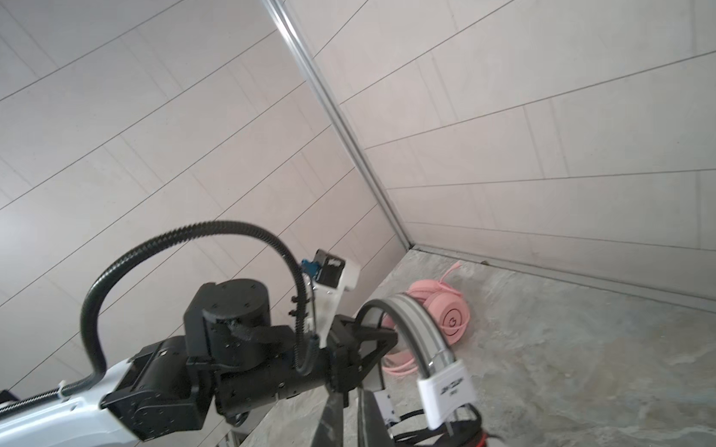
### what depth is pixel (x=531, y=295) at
~57.9 cm

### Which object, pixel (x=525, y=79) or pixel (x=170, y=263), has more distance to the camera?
pixel (x=170, y=263)

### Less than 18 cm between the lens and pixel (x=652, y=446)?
no

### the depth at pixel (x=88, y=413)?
~22.9 cm

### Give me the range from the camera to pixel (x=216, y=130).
~69.3 cm

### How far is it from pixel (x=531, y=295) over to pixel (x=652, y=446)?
~26.4 cm

